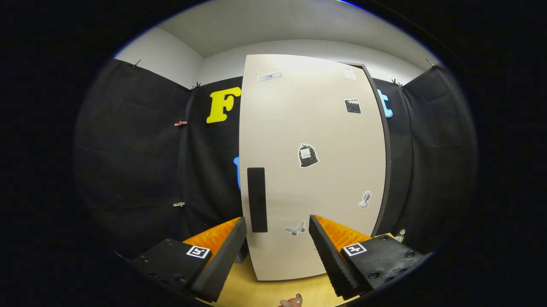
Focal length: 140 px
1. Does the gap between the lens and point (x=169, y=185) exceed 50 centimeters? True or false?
true
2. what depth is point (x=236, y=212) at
78 centimeters
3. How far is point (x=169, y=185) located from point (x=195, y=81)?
113 centimeters
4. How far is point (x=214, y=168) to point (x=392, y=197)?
125 centimeters
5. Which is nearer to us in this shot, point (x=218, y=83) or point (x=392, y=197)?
point (x=392, y=197)
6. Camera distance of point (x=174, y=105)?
76 centimeters
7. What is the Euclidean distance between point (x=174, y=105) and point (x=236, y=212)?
98 centimeters
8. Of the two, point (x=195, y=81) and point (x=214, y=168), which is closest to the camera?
point (x=214, y=168)
